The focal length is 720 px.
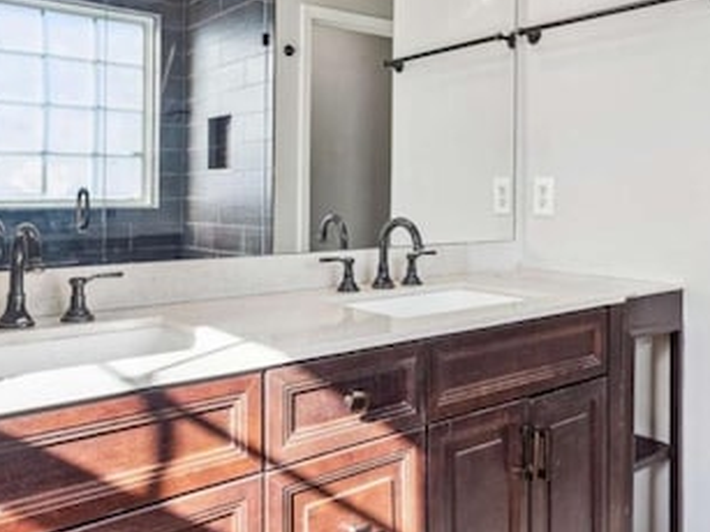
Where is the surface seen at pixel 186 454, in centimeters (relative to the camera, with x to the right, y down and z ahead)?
(-25, 28, 116)

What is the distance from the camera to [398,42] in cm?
218

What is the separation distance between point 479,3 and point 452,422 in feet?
4.78

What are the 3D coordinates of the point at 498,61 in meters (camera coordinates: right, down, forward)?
(0.48, -0.69, 2.34)

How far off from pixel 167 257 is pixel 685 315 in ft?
4.43

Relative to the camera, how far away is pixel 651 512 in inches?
82.8

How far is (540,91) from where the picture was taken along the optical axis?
2.27 m

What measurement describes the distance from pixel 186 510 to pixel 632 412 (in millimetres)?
1176

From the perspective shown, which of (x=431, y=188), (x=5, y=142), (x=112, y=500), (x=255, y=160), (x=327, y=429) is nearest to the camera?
(x=112, y=500)

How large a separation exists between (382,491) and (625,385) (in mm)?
756

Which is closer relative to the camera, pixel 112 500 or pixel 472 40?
pixel 112 500

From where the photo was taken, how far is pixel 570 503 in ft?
5.63

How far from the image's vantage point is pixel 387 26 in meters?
2.15

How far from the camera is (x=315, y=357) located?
1.29 metres

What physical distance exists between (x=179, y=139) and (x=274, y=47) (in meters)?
0.38

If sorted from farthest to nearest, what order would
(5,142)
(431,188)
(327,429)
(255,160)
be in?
1. (431,188)
2. (255,160)
3. (5,142)
4. (327,429)

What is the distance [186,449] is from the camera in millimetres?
1164

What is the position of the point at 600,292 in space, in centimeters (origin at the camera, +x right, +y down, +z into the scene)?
(63, 7, 179)

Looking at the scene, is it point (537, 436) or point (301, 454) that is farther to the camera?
point (537, 436)

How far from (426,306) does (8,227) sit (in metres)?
1.00

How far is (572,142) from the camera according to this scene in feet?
7.16

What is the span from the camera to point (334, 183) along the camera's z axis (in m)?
2.06
